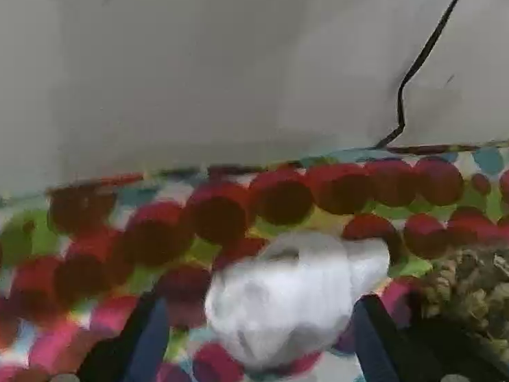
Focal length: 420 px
Q1. Across, is the white soft toy bigger than 3.1 cm? Return a boolean.
A1. true

